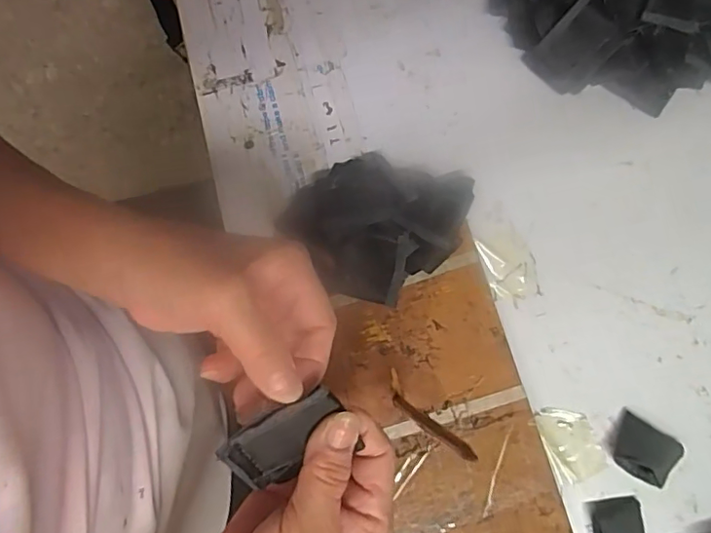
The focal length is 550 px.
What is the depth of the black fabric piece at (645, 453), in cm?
38.8
